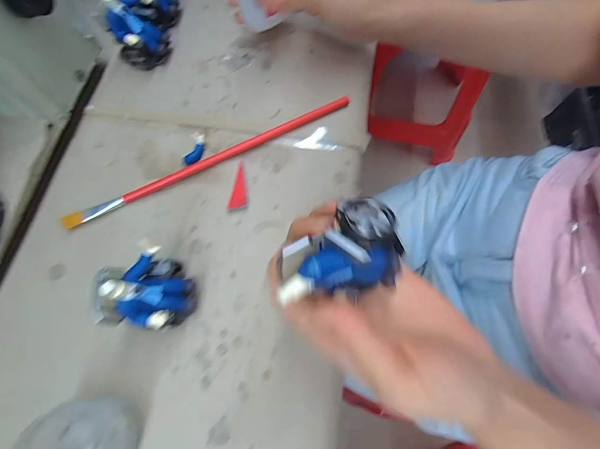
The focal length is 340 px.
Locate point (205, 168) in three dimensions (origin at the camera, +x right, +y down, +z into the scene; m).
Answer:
(-0.081, -0.048, 0.286)

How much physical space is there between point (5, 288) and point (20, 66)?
0.166 m

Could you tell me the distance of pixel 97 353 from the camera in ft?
0.806

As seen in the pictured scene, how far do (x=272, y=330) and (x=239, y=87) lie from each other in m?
0.224

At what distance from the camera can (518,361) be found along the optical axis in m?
0.297

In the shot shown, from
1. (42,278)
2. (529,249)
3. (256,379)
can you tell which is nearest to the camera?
(256,379)

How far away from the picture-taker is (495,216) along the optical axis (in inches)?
13.60

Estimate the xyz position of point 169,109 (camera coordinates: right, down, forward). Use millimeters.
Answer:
(-121, -106, 311)

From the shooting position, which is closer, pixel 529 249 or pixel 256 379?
pixel 256 379

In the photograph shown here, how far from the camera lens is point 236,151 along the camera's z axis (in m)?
0.288

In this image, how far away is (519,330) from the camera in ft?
0.961

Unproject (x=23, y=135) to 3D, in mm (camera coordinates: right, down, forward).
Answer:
(-230, -74, 278)

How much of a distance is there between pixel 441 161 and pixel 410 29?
2.814 ft

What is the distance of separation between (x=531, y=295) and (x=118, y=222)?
0.350m

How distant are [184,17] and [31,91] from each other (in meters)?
0.171

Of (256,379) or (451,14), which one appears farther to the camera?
(451,14)

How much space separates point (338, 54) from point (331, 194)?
0.151 metres

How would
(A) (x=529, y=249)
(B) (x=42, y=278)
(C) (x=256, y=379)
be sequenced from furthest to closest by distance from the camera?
(A) (x=529, y=249), (B) (x=42, y=278), (C) (x=256, y=379)

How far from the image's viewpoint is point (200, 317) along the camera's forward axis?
0.251 metres

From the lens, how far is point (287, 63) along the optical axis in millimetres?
326

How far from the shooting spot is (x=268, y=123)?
30.4 centimetres

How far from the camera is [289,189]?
0.281m

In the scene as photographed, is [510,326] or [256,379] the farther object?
[510,326]
